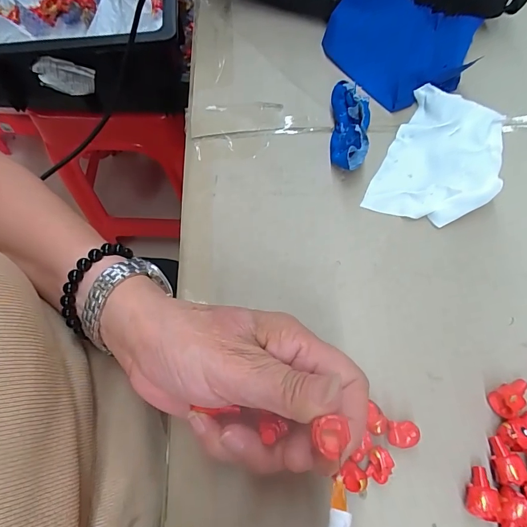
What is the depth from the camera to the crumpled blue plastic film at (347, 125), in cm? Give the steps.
Opposite edges: (350, 82), (348, 170)
Physical size across the view: about 6.7 cm
Apparent size = sqrt((350 - 348)^2 + (170 - 82)^2) = 88 px
Focal length: about 370 px
Depth = focal length * physical size / apparent size = 370 * 6.7 / 88 = 28.2 cm
